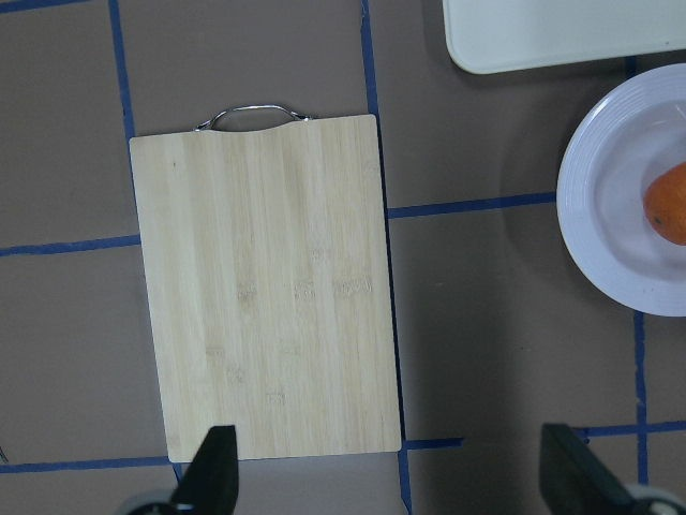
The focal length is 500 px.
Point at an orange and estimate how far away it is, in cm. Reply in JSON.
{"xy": [666, 193], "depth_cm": 42.1}
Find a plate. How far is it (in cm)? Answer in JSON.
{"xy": [629, 140], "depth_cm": 45.2}
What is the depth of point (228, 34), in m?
0.47
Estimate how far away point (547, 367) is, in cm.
49.5
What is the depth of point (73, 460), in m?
0.53
